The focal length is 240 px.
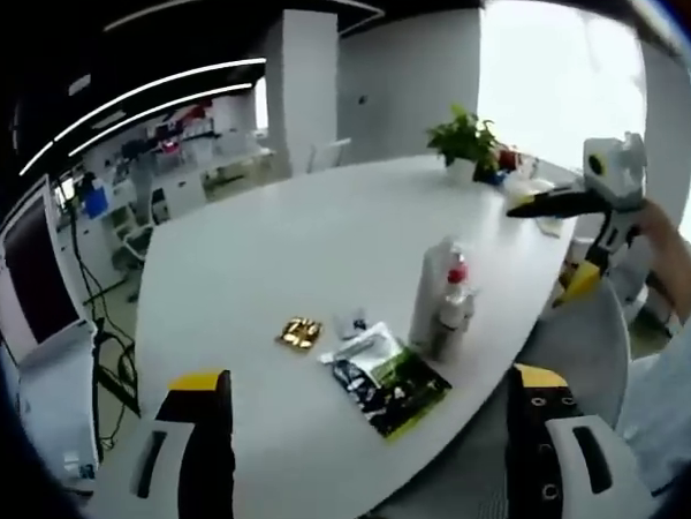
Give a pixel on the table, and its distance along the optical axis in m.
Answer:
(291, 248), 0.598 m

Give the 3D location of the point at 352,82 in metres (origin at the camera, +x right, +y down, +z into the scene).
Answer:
(0.060, -2.443, 2.724)

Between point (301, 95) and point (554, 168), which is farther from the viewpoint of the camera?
point (301, 95)

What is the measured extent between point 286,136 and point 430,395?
2778 mm

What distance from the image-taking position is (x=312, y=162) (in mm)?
1229

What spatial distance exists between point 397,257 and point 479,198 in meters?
0.593

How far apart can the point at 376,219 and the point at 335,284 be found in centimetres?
30.3

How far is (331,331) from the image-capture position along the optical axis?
0.378m

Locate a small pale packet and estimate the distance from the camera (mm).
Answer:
[350,323], 390 mm

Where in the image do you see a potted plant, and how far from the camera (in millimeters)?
(462, 138), 908 millimeters

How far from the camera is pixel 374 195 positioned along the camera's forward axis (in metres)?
0.886

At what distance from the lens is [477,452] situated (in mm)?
194

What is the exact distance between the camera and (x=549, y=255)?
518mm

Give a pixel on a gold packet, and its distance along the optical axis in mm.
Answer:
(301, 332), 376 mm

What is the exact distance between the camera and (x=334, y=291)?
45.9cm

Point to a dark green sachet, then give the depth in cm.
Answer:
[386, 377], 30.0 cm

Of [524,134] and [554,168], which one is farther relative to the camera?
[524,134]

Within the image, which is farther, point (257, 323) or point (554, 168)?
point (554, 168)

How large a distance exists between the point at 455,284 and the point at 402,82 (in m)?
2.946

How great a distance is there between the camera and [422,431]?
23.1cm

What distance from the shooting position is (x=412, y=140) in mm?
2575

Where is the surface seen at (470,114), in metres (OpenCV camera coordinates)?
(0.581, -0.699, 0.902)
